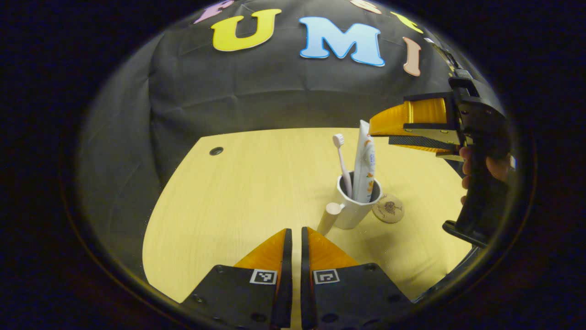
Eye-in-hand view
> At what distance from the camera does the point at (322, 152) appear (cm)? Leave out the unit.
45.7
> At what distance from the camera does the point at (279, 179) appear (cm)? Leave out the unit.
36.7
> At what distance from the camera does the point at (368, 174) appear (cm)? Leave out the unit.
19.1
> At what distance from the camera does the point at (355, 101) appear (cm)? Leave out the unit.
54.6
